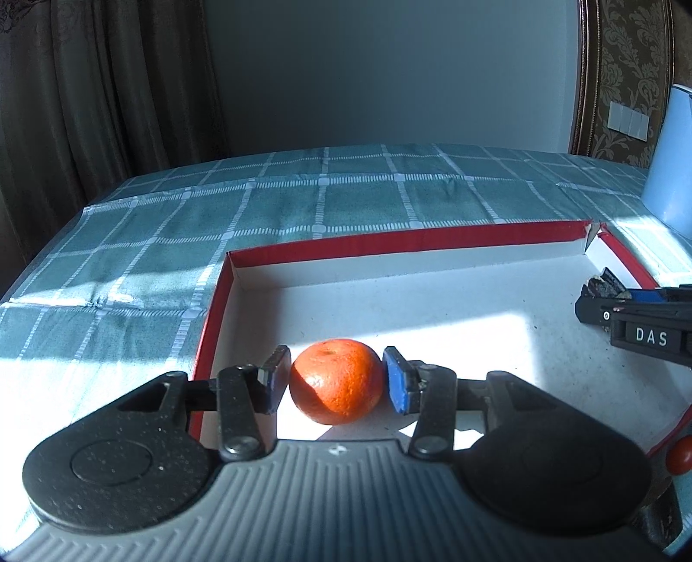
- point 220,12 distance to camera: 31.4 inches
- point 558,182-point 410,209 closer to camera: Point 410,209
- depth at point 467,31: 27.5 inches
- farther from viewpoint point 488,265 vs point 197,122: Point 197,122
